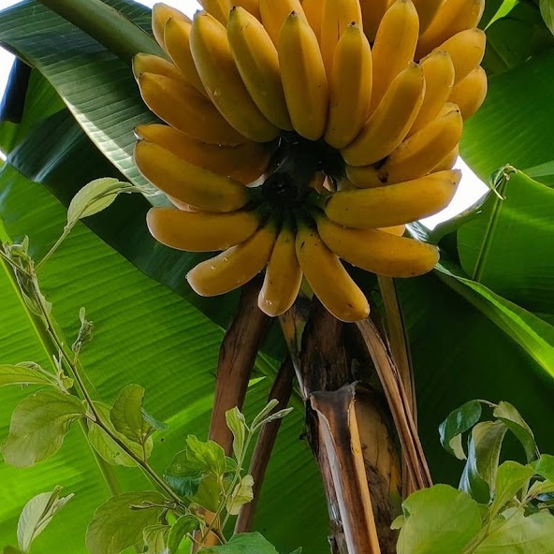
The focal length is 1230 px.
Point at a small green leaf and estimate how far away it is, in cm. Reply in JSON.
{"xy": [434, 530], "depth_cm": 85.5}
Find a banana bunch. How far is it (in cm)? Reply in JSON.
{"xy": [313, 98], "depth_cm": 110.0}
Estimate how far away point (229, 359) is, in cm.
128.0
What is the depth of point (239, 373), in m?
1.264
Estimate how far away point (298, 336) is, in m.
1.316
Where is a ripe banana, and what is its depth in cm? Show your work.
Position in the image: (393, 201)
Edges: (328, 216), (457, 186)
Size in pixels = √((457 - 328)² + (216 - 186)²) = 132 px
True size ≈ 12.0 cm
Depth = focal length × true size / size in pixels = 1230 × 12.0 / 132 = 111.8 cm
